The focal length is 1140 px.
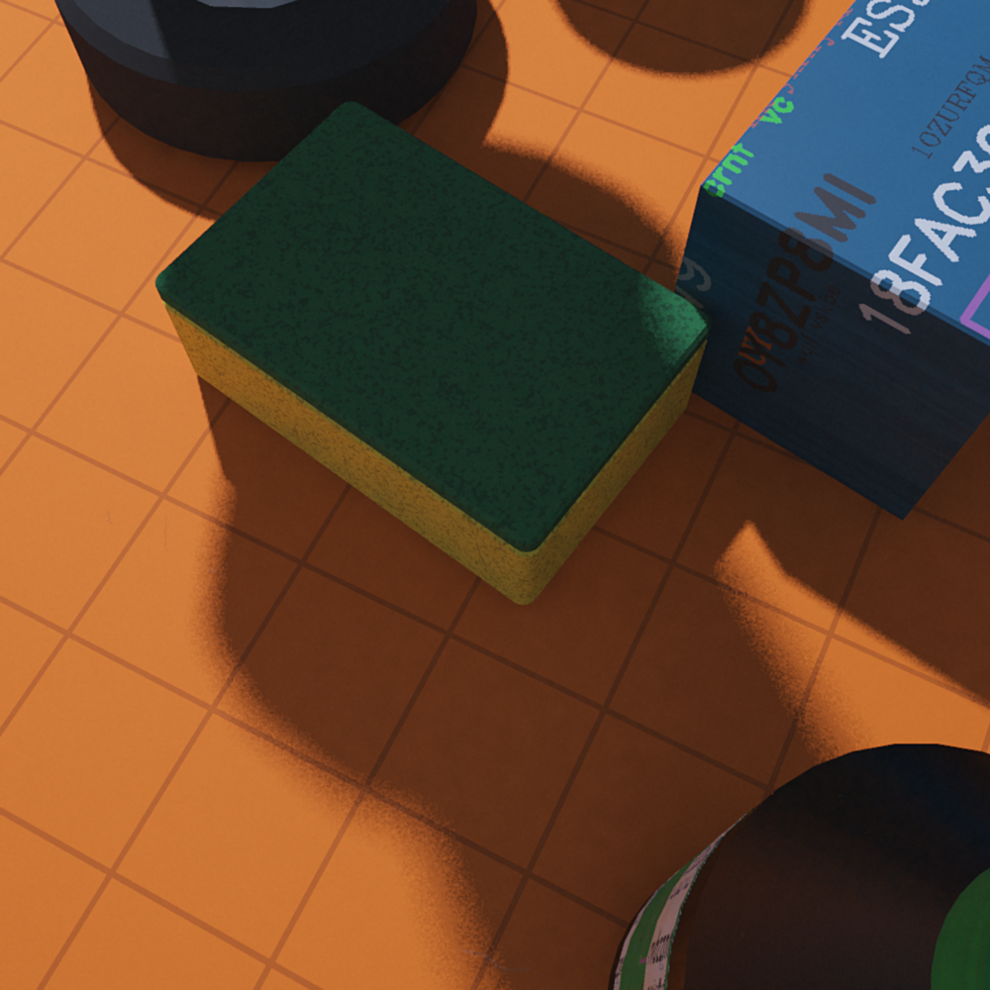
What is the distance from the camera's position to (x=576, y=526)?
26.1 cm

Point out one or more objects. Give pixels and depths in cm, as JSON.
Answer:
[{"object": "sponge", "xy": [437, 344], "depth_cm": 25.5}]

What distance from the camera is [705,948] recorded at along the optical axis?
0.136 metres

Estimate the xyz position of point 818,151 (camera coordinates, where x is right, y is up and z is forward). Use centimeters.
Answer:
(6.7, 7.1, 23.5)

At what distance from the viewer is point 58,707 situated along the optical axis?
0.857ft

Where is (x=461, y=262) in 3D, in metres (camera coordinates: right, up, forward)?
(-0.008, 0.054, 0.264)

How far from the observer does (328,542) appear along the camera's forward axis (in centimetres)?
27.8

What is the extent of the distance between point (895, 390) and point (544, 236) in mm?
87

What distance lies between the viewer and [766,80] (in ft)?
1.120

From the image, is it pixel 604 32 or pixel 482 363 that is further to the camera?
pixel 604 32

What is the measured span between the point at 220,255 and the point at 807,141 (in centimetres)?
13.4

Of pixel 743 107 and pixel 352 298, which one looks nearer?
pixel 352 298

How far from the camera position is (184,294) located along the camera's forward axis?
0.261 metres

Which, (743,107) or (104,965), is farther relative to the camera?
(743,107)

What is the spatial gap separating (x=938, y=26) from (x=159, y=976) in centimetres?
26.4

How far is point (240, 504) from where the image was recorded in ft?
0.928

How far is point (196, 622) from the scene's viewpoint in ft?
0.885

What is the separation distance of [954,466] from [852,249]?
8.7cm
